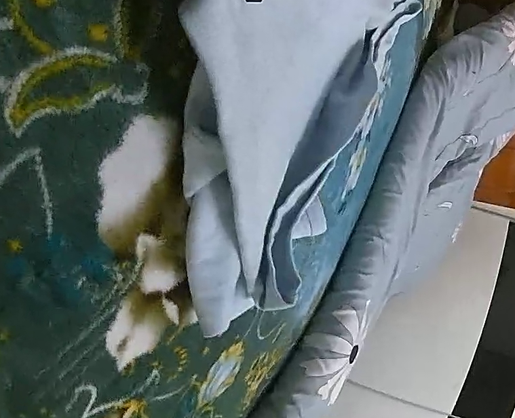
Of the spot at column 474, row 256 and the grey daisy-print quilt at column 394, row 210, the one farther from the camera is the spot at column 474, row 256.
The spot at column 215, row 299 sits 21 centimeters from the camera.
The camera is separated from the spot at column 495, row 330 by 159 centimeters.
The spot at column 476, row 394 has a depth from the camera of 145 centimeters.
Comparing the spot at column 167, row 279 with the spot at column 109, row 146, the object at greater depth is the spot at column 167, row 279.
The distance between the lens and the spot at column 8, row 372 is 12 centimeters.
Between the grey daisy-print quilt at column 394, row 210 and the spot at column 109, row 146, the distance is 61 centimeters.
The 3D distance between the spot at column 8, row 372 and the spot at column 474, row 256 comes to 204 centimeters.
